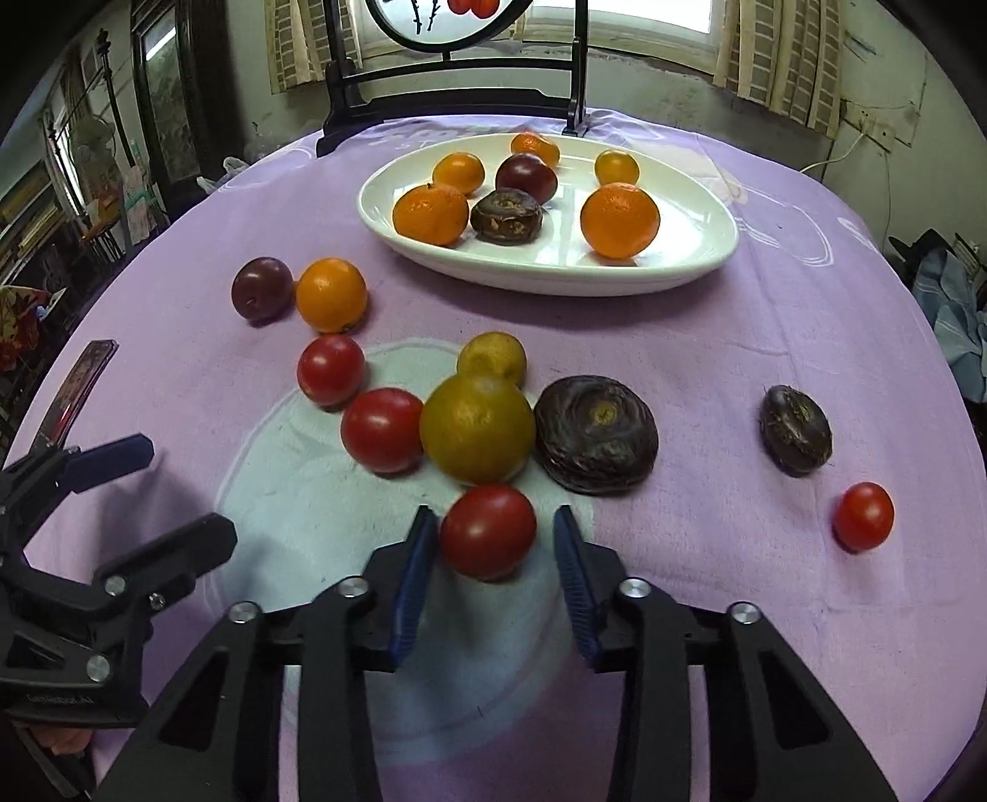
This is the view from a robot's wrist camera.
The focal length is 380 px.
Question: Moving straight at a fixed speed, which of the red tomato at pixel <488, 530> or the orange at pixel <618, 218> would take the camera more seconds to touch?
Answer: the orange

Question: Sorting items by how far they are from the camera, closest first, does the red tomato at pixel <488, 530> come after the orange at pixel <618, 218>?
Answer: no

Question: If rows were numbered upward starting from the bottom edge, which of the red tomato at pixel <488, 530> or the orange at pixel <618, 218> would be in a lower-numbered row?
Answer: the red tomato

